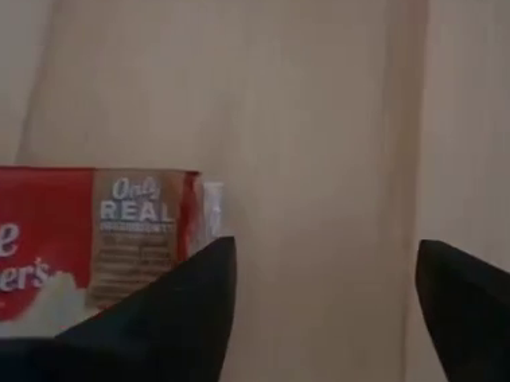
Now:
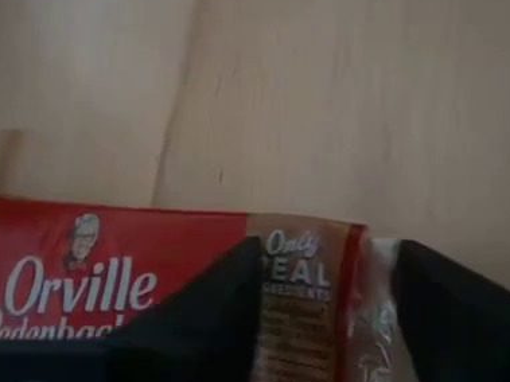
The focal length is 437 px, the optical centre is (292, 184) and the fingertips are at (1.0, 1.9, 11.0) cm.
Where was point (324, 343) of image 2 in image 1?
[170, 265]
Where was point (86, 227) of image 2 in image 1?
out of view
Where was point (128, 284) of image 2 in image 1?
out of view
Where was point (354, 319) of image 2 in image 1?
[191, 241]
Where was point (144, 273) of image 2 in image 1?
[5, 224]
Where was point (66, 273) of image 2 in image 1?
out of view
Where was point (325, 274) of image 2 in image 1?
[168, 212]
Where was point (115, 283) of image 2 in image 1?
out of view
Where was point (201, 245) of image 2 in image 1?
[56, 197]
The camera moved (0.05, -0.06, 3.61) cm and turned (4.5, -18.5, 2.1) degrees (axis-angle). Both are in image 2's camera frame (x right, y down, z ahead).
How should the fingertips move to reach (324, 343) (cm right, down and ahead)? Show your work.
Match in image 1: (170, 265)
Lens distortion: small
With the camera's turn undone = (170, 265) rotated by (-4.5, 18.5, -2.1) degrees = (317, 300)
Parallax in y = 300 - 343 = -43 px
Pixels from centre = 300 - 184 = 116 px
Depth = (focal length * move down - pixels from centre * move ahead) / parallax = (437 * (-0.06) - 116 * 3.61) / (-43) = (-26.22 - 418.76) / (-43) = -444.98 / (-43) = 10.3 cm
Right of the camera = (x - centre x) * depth / focal length = (324 - 292) * 10.3 / 437 = 0.8 cm
Down from the camera = (y - centre y) * depth / focal length = (343 - 184) * 10.3 / 437 = 3.7 cm
Offset = (right, down, depth) - fingertips = (0.8, 3.7, 10.3) - (1.0, 1.9, 11.0) = (-0.2, 1.8, -0.7) cm
Between the fingers? maybe
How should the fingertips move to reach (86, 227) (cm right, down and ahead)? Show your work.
Match in image 1: out of view, so can't triangulate
Depth: about 12.2 cm
Right of the camera = (x - centre x) * depth / focal length = (86 - 292) * 12.2 / 437 = -5.8 cm
Down from the camera = (y - centre y) * depth / focal length = (227 - 184) * 12.2 / 437 = 1.2 cm
Offset = (right, down, depth) - fingertips = (-5.8, 1.2, 12.2) - (1.0, 1.9, 11.0) = (-6.8, -0.7, 1.2) cm
Between the fingers? no
